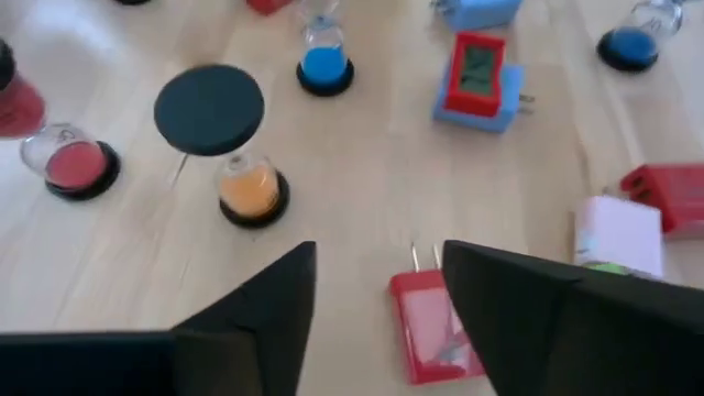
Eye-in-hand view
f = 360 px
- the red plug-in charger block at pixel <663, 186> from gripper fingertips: 21 cm.
